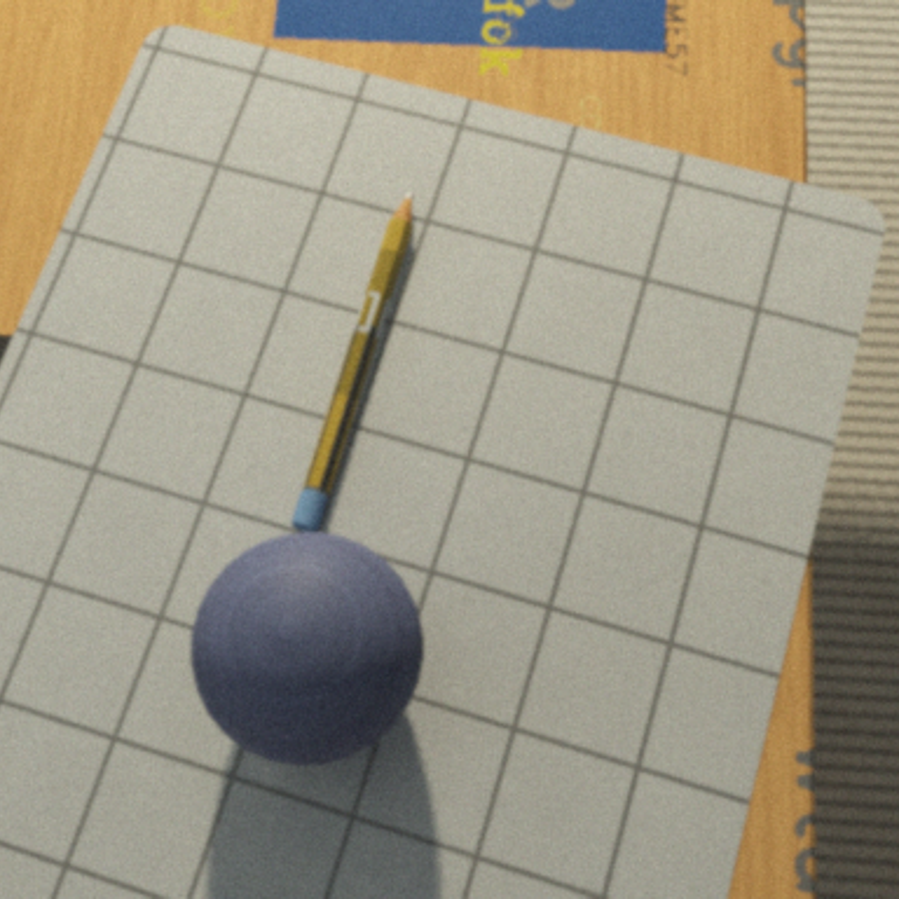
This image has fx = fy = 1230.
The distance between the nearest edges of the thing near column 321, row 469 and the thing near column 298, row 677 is 1.6 centimetres.
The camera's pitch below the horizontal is 73 deg.
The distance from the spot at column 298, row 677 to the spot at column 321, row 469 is 9.6 centimetres.
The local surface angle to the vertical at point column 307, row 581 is 64 deg.
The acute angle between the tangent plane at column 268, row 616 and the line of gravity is 78 deg.
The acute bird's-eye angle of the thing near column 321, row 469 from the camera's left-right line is 74 deg.
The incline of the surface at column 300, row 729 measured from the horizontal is 49 deg.
